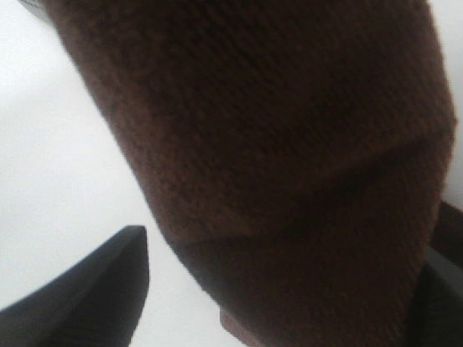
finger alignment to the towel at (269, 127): Right: 0.1 cm, up: 4.8 cm.
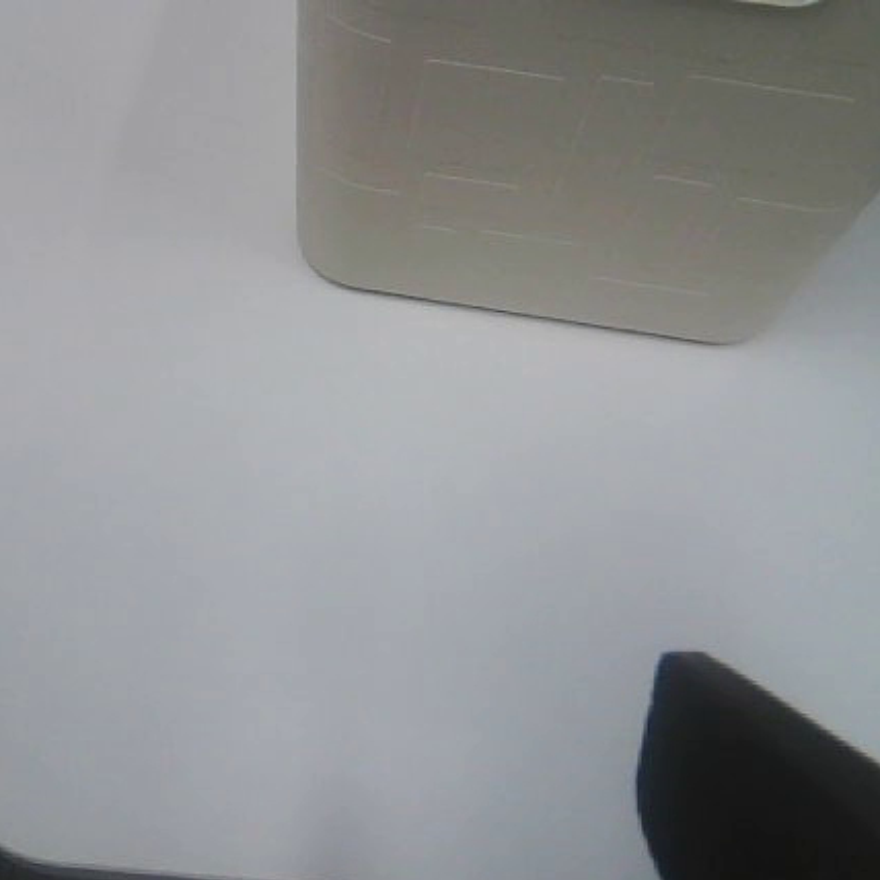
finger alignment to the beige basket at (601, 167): Right: 11.4 cm, up: 3.8 cm.
